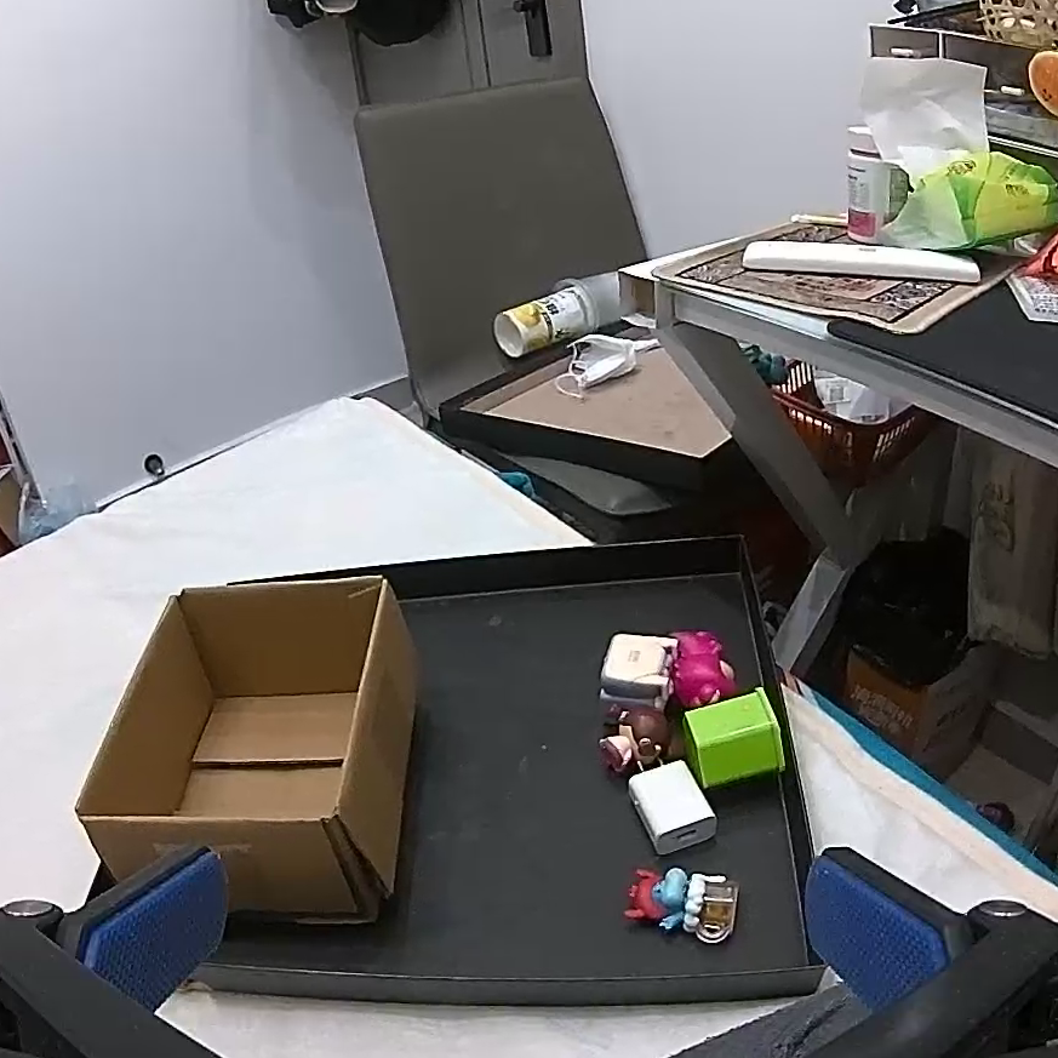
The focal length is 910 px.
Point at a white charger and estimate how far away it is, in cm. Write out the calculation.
Pixel: (665, 795)
Endpoints: (655, 769), (690, 845)
Size in pixels = sqrt((690 - 655)^2 + (845 - 769)^2) = 84 px
Actual size: about 4.8 cm
Distance = focal length * actual size / size in pixels = 910 * 4.8 / 84 = 52.0 cm
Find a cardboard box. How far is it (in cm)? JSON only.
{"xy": [261, 735], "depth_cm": 58.3}
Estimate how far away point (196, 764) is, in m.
0.563
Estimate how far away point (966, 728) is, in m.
0.980
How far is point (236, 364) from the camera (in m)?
1.799
